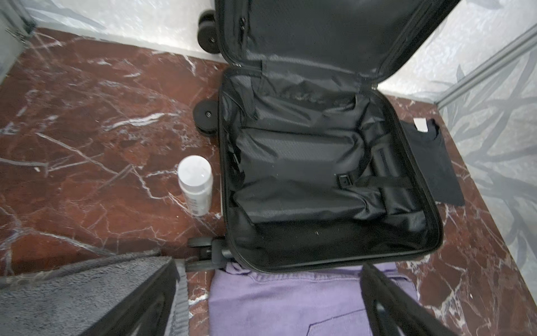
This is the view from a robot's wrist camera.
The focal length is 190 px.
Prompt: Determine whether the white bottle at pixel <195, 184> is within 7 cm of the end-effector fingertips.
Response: no

